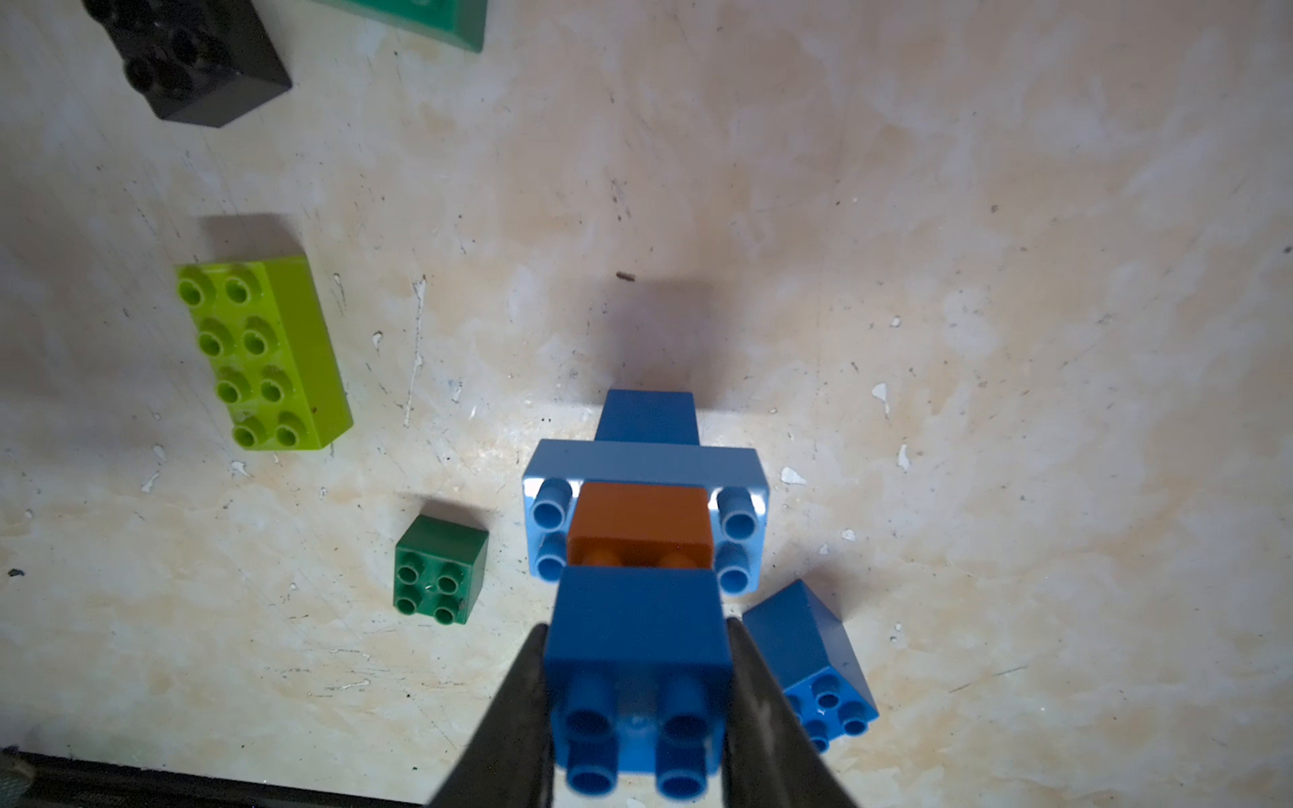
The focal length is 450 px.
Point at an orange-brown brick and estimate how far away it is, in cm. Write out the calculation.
Location: (635, 526)
Edges: (571, 523), (709, 527)
Span in pixels = sqrt((709 - 571)^2 + (527 - 523)^2) = 138 px
Real span ≈ 3.1 cm
Distance from the camera = focal length * real span / span in pixels = 450 * 3.1 / 138 = 10.1 cm
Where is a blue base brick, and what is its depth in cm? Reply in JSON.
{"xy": [797, 632], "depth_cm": 17.7}
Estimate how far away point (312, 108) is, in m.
0.14
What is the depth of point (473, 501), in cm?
19.3
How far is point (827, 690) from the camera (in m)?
0.16
